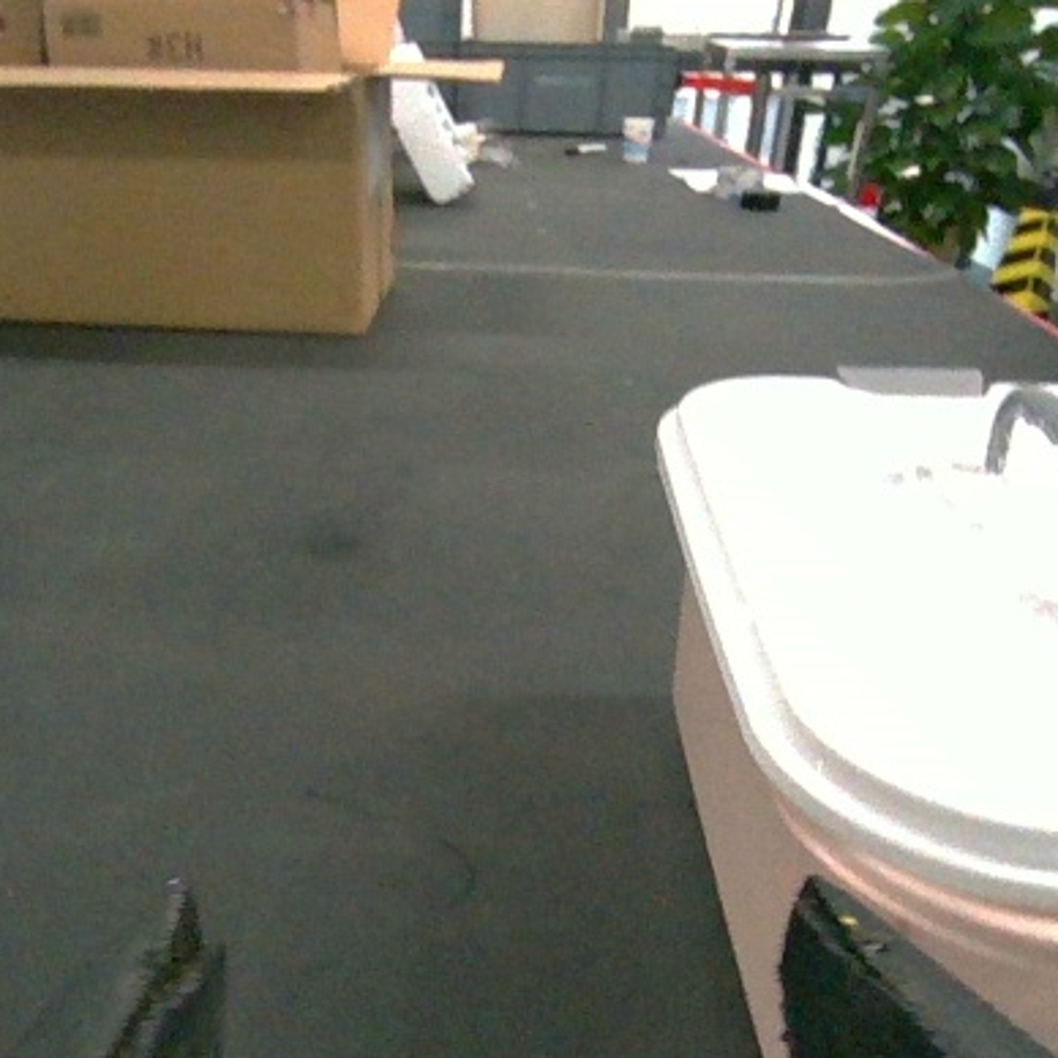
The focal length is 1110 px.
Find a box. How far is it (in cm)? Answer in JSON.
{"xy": [224, 44], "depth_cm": 102.4}
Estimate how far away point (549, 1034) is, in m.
0.389
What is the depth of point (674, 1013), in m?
0.398
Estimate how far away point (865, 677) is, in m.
0.287
